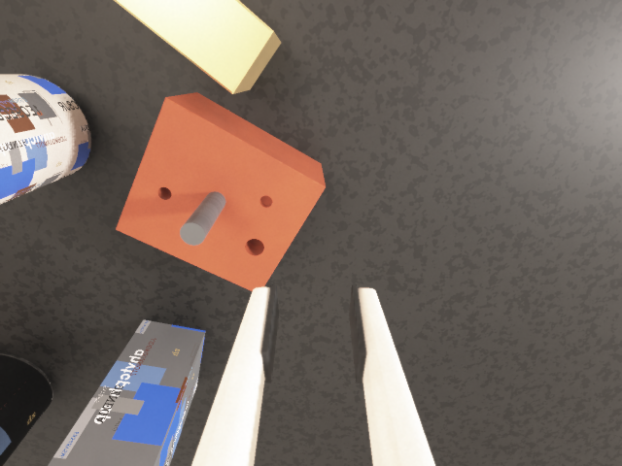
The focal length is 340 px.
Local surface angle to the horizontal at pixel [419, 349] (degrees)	0 degrees
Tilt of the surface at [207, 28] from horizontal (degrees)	0 degrees
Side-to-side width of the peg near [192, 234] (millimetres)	9 mm
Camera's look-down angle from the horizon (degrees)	65 degrees
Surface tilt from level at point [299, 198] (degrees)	0 degrees
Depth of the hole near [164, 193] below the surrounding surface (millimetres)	8 mm
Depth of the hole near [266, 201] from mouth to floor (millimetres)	4 mm
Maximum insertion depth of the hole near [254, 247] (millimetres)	12 mm
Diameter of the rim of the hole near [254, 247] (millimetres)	9 mm
